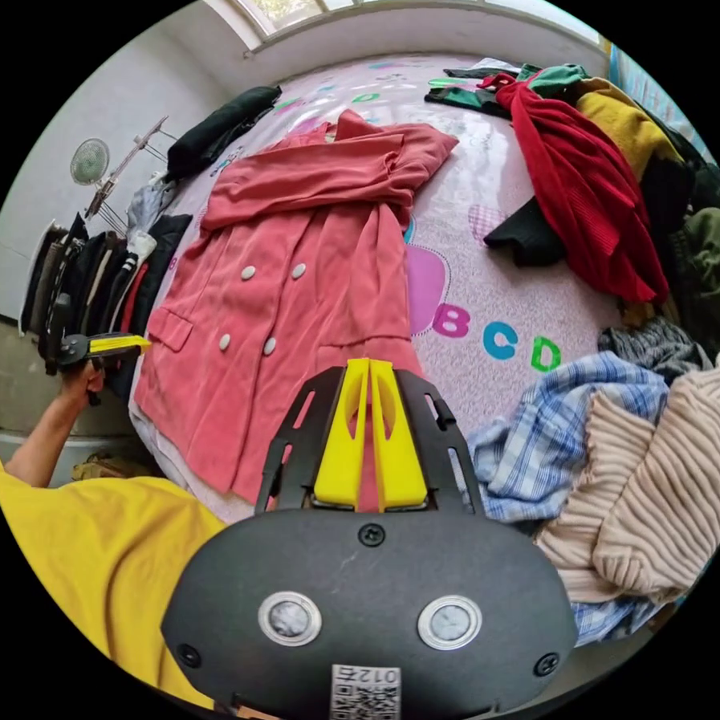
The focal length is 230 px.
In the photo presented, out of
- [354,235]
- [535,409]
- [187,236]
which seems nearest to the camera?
[535,409]

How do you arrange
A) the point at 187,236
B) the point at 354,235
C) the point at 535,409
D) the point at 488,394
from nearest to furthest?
1. the point at 535,409
2. the point at 488,394
3. the point at 354,235
4. the point at 187,236

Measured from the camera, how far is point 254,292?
12.68 inches

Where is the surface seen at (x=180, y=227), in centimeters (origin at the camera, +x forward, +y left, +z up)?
(48.6, 55.1, 40.2)

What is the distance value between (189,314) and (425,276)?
0.45 metres

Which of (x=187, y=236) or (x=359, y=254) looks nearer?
(x=359, y=254)

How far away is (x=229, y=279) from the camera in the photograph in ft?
1.14

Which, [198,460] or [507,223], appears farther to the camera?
[198,460]

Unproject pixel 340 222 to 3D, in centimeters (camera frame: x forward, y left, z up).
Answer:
(30.0, 2.9, 20.5)

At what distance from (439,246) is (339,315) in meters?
0.17

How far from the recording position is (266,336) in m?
0.31

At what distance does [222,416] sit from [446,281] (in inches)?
14.69

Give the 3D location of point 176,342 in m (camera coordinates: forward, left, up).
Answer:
(0.367, 0.369, 0.035)

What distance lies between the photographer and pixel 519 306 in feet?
0.76

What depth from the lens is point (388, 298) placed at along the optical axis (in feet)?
0.78

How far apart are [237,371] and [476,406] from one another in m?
0.33

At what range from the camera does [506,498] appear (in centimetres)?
15.8

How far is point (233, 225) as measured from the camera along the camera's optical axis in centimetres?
38.8

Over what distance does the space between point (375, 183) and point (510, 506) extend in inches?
16.66

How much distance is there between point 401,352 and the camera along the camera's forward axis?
227 mm

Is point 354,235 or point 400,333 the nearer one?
point 400,333

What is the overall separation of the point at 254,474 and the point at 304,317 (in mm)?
235

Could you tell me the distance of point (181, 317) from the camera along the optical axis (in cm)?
38.7
